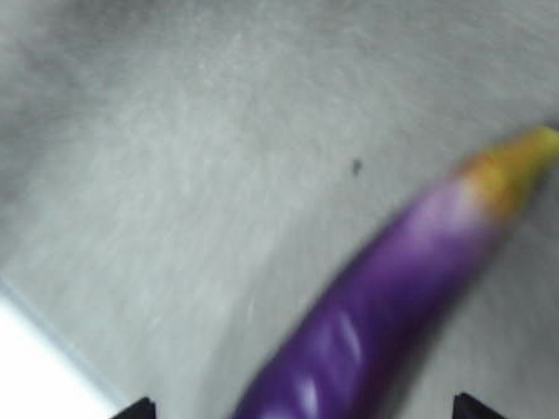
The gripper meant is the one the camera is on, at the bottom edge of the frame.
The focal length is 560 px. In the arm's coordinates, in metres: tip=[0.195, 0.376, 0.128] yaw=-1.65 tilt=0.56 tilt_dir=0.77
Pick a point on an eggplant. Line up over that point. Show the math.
Eggplant: pixel (363, 357)
Going straight down, the gripper lands at: (411, 358)
Error right in the image ≈ -0.014 m
Error up in the image ≈ 0.002 m
Image right, in the arm's axes = (cos(yaw), sin(yaw)) = (cos(-1.65), sin(-1.65)) = (-0.079, -0.997)
Image up, in the arm's axes = (-sin(yaw), cos(yaw)) = (0.997, -0.079)
Move = error right × image right + error up × image up = -0.014 × (-0.079, -0.997) + 0.002 × (0.997, -0.079) = (0.003, 0.014) m
New position = tip + move = (0.195, 0.376) + (0.003, 0.014) = (0.198, 0.390) m
Distance to move = √(0.003² + 0.014²) = 0.014 m
Lined up to begin with (within 0.02 m)? 0.014 < 0.02, so yes
